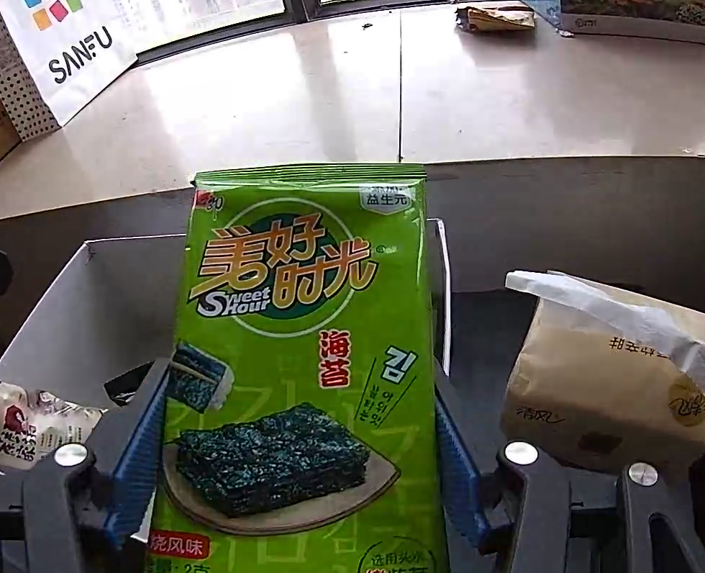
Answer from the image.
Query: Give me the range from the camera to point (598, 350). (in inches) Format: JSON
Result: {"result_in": 8.5}
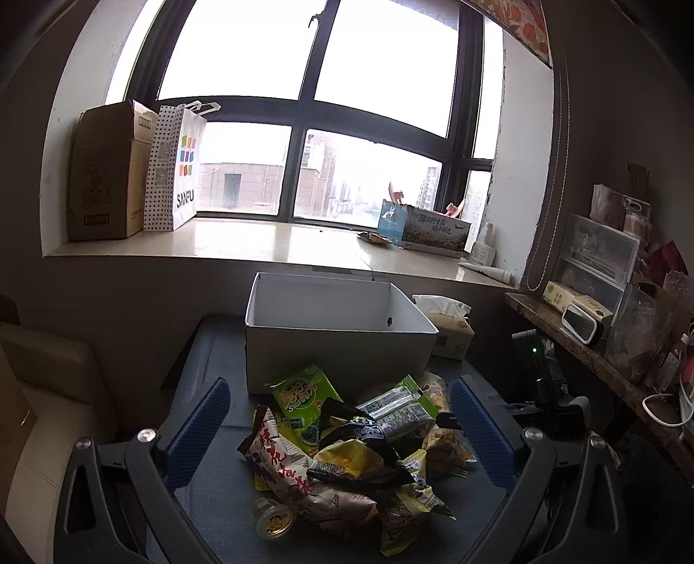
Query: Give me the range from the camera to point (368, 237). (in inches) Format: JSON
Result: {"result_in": 35.4}
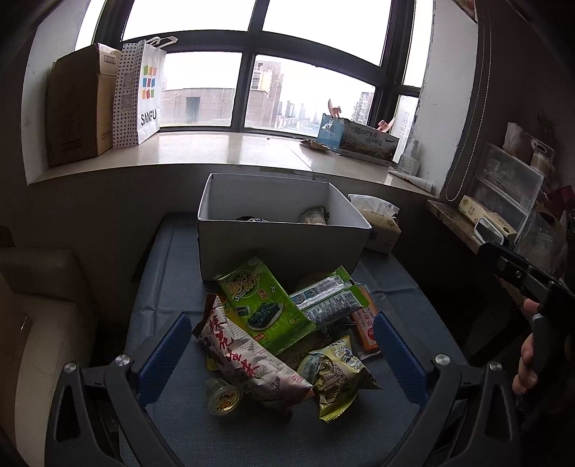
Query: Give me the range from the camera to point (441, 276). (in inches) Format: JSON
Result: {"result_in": 41.1}
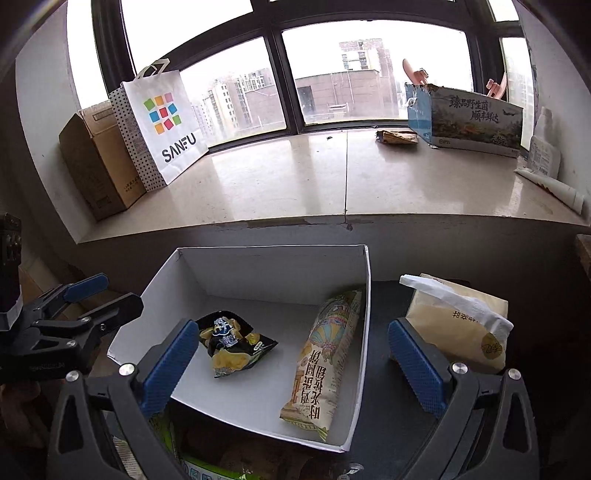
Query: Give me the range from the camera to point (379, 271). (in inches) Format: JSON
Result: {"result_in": 12.9}
